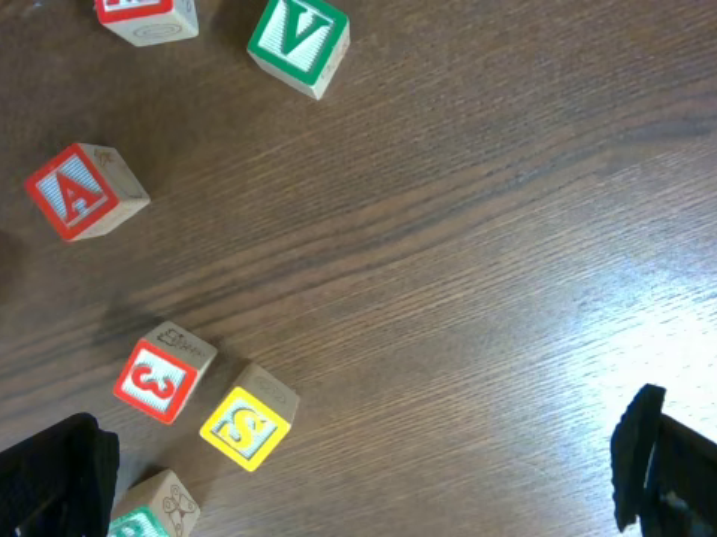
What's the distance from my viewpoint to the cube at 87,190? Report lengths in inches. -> 7.6 in
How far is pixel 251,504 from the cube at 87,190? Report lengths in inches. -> 6.9 in
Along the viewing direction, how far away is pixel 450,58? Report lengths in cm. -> 21.4 cm
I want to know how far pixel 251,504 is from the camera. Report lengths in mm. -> 252 mm
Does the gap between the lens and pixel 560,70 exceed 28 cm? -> no
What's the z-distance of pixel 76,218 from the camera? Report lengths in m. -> 0.195 m
